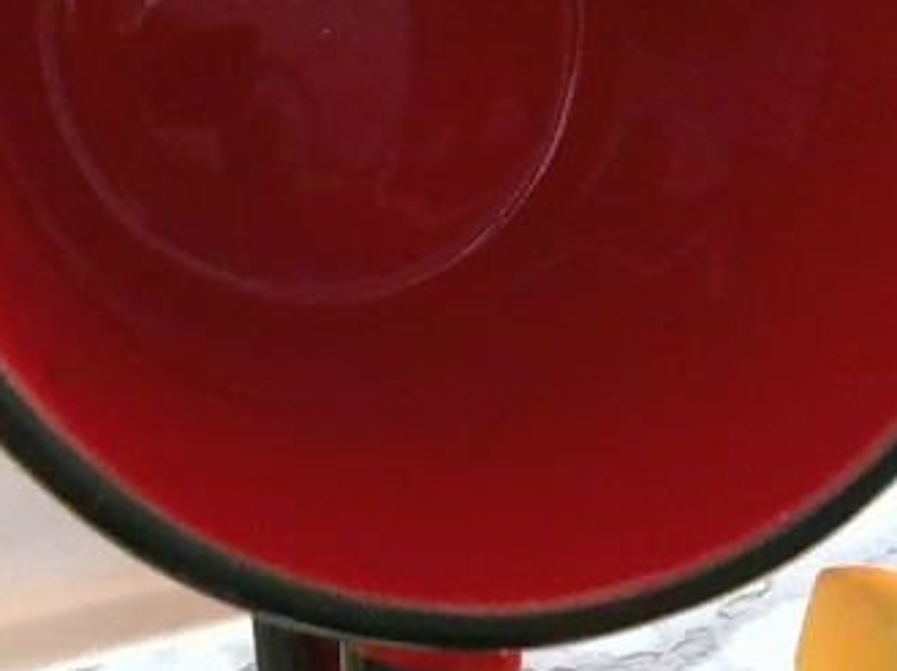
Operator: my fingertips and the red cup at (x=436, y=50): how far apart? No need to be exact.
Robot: roughly 7 cm
